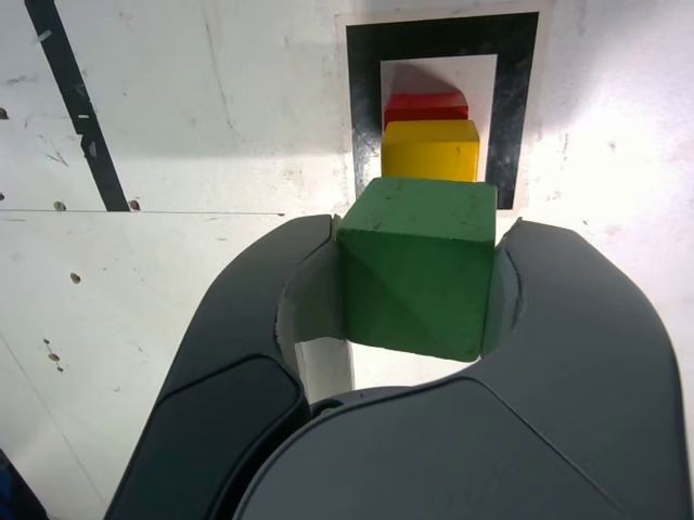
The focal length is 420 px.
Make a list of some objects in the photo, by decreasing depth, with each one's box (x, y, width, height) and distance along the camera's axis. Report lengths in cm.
1. red cube: [384, 92, 84, 37], 20.2 cm
2. yellow cube: [382, 120, 97, 62], 17.1 cm

